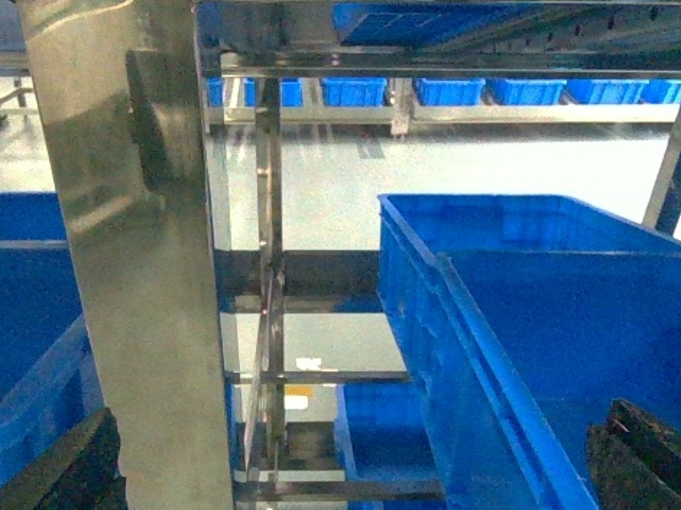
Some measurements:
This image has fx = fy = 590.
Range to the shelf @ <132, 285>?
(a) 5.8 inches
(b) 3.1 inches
(a) 5.8 inches
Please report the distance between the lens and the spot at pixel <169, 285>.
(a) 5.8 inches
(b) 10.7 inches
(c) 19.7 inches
(a) 5.8 inches
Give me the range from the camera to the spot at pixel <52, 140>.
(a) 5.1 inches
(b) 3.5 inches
(a) 5.1 inches
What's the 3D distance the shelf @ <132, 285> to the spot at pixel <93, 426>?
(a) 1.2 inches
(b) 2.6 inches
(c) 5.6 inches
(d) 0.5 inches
(b) 2.6 inches
